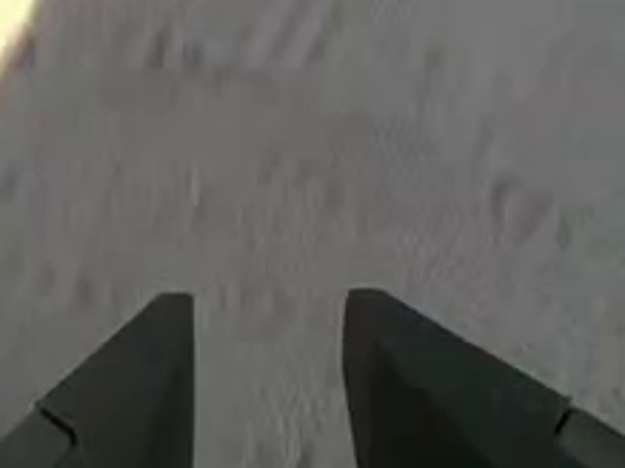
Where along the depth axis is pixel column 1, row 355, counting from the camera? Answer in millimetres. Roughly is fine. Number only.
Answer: 146
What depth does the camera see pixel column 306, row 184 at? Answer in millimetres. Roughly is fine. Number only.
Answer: 157
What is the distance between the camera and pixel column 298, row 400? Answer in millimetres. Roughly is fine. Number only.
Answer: 150
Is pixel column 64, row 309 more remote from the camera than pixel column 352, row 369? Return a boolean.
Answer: True
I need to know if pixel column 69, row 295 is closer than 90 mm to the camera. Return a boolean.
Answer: False
